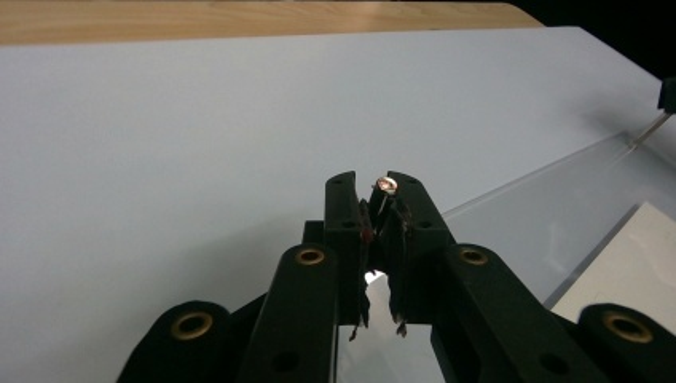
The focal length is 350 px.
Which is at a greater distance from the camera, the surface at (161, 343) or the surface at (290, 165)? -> It would be the surface at (290, 165).
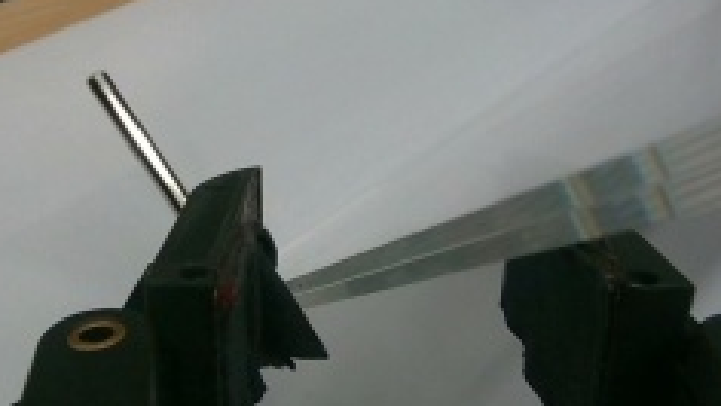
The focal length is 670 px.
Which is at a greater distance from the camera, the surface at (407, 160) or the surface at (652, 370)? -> It would be the surface at (407, 160).
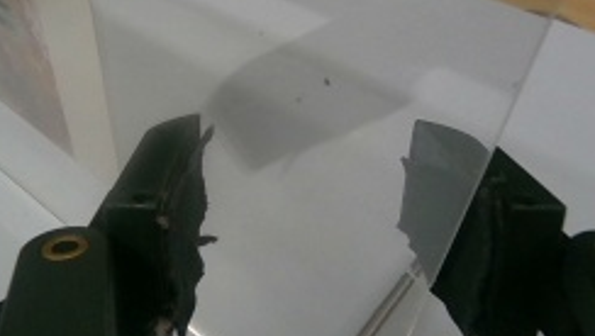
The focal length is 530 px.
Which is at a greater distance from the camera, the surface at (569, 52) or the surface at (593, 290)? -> It would be the surface at (569, 52).
